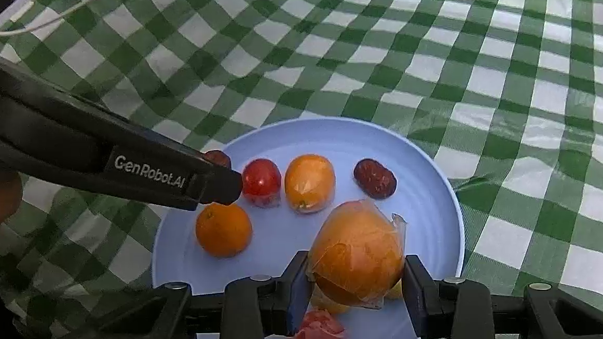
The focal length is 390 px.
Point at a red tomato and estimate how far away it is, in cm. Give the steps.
Location: (262, 176)
Edges: (261, 158), (261, 207)
Apparent size = 207 - 158 = 49 px
Actual size: about 3.4 cm
Distance from the camera = focal length * actual size / apparent size = 390 * 3.4 / 49 = 27.1 cm
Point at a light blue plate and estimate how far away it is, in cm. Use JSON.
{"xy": [380, 337], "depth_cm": 20.0}
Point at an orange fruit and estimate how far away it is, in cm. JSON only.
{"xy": [221, 227], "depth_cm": 23.6}
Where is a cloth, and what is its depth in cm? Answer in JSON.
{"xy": [547, 3], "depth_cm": 41.0}
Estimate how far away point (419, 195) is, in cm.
25.7
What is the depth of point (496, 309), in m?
0.089
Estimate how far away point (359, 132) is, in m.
0.289
